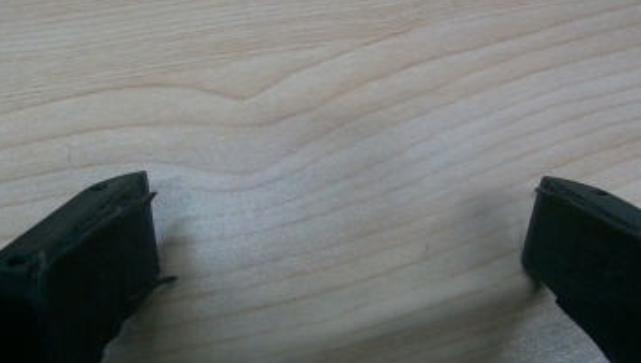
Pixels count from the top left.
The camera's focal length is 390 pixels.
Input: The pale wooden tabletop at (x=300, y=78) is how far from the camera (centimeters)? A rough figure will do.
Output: 13 centimeters.
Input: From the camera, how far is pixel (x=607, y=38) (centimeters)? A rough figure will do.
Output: 14 centimeters.
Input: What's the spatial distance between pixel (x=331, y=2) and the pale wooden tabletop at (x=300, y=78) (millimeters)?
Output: 34 millimeters.
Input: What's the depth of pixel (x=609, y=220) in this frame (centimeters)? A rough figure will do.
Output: 7 centimeters.
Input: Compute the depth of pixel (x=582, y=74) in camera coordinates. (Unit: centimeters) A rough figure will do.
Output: 13 centimeters.
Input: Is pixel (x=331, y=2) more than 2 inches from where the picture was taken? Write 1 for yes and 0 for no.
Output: 1
